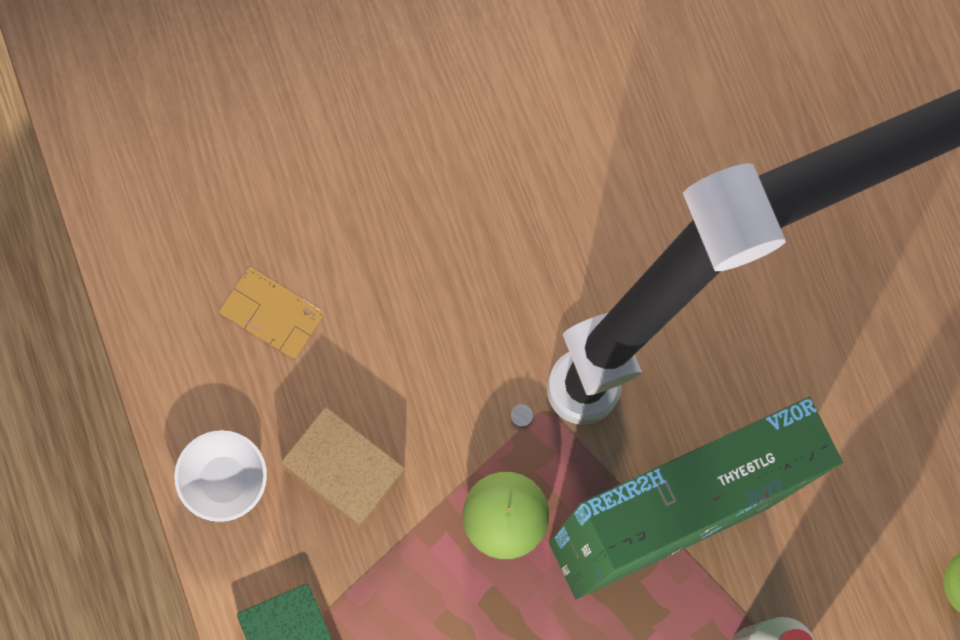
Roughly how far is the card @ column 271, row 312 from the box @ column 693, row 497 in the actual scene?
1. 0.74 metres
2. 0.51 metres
2.
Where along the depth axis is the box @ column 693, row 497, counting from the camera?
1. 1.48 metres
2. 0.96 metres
1.
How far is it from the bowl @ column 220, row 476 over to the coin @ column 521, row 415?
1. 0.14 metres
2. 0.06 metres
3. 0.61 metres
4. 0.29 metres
4.
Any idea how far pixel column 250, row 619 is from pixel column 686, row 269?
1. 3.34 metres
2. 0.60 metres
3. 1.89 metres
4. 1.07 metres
2.
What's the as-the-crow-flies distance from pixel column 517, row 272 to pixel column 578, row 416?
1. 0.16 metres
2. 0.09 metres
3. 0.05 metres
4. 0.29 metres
1.
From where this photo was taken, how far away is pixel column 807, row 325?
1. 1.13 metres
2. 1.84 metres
2.
